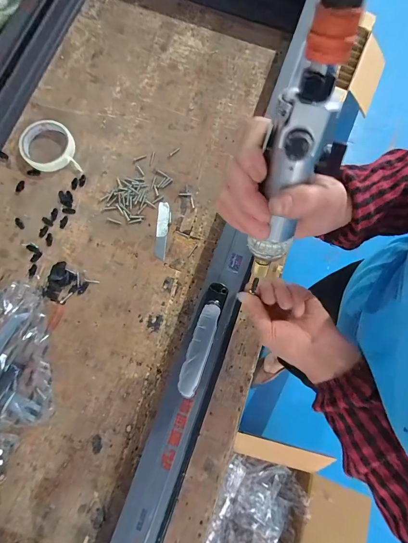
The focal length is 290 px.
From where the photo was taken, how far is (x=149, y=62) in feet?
1.861

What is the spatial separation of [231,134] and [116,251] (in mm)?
304

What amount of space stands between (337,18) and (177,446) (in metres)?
0.445

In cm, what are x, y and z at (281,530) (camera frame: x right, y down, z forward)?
(26.0, 87.4, 97.5)

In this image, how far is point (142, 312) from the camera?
1.579 ft

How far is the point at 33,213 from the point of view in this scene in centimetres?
50.0

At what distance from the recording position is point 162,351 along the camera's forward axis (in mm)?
472

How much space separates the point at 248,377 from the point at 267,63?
1.956 feet

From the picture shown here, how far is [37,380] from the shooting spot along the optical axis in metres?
0.450

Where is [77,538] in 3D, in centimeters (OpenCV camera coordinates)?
(-18.4, 38.9, 42.1)

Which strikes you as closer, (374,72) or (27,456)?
(27,456)

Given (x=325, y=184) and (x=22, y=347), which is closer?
(x=325, y=184)

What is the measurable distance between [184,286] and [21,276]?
0.266 m

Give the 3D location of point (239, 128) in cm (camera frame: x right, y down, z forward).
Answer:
(6.8, -27.0, 54.6)

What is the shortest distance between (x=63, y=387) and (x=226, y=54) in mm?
681

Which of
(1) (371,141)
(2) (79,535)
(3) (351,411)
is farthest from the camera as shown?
(1) (371,141)

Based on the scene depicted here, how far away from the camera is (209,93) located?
56.1 cm

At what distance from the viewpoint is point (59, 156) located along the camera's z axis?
0.531m

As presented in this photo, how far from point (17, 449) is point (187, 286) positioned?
35.2cm

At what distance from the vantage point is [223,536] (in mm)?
946

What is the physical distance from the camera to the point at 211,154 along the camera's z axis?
0.534m

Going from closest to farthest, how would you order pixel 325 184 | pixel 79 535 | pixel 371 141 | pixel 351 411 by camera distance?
pixel 325 184
pixel 351 411
pixel 79 535
pixel 371 141

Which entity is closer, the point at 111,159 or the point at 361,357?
the point at 361,357
